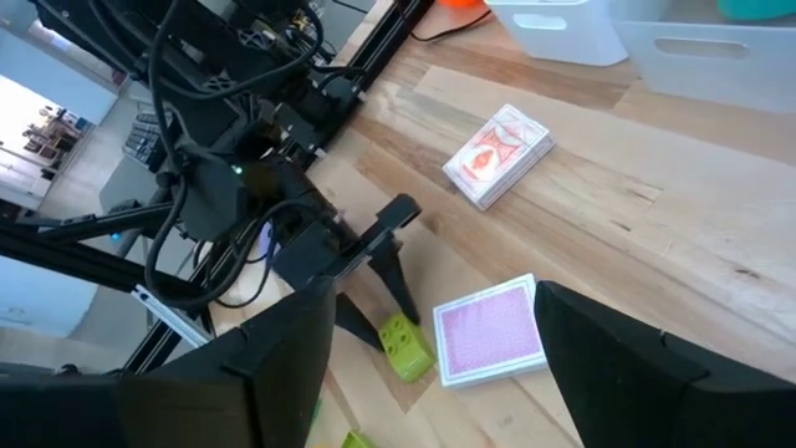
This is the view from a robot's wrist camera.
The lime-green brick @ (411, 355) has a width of 0.037 meters.
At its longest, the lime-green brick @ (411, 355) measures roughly 0.056 meters.
